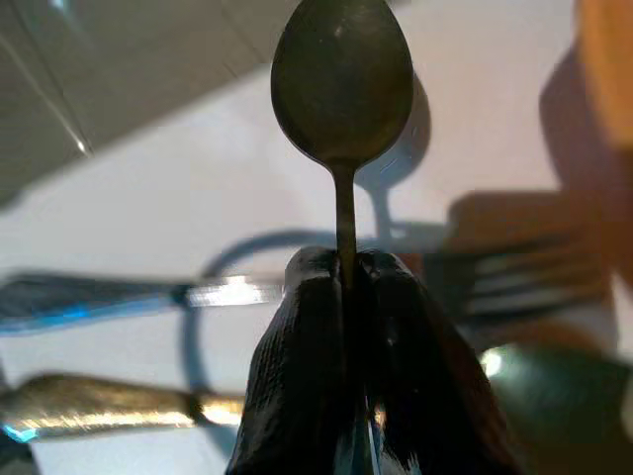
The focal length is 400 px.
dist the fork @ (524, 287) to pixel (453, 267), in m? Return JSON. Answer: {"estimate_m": 0.022}
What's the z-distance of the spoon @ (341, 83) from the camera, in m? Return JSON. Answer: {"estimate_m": 0.117}
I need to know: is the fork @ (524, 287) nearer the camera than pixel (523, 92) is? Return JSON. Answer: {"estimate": true}
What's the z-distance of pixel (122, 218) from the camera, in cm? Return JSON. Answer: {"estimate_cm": 13.6}
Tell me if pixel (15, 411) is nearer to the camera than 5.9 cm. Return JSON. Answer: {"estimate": false}
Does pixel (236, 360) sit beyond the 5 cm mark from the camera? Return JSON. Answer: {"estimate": true}
